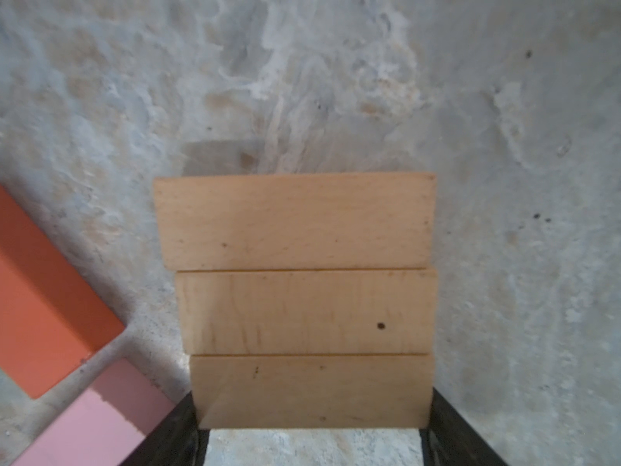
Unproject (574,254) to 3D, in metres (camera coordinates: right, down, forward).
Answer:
(0.087, 0.007, 0.084)

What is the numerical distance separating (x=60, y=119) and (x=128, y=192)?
0.027 metres

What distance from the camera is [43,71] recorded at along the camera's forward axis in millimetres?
81

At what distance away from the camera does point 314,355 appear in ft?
0.249

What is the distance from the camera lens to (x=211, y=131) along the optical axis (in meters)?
0.082

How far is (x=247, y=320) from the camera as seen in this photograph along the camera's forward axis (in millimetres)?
75

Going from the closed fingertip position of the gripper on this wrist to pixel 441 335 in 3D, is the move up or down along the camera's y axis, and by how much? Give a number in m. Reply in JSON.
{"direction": "up", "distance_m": 0.023}

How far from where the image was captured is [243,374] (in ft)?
0.253

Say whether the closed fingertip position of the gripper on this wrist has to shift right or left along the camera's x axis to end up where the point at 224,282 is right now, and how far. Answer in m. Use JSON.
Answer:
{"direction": "left", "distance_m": 0.024}

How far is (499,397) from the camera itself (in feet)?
0.304

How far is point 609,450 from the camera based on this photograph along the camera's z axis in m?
0.094

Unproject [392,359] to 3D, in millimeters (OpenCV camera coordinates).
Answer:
(24, 35, 75)

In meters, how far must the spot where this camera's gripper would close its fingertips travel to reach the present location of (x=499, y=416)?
0.073

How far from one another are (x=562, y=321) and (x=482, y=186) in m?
0.054

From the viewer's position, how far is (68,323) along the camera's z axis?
0.255ft

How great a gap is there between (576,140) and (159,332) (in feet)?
0.484

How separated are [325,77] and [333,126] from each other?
1.3cm

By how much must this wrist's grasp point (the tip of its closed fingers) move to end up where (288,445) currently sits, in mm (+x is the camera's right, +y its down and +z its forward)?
(-9, 22, 8)

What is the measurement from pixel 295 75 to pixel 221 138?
2.8 centimetres

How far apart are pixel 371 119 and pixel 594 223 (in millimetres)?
78

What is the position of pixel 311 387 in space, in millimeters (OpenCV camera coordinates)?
(0, 44, 77)

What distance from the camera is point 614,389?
0.091m
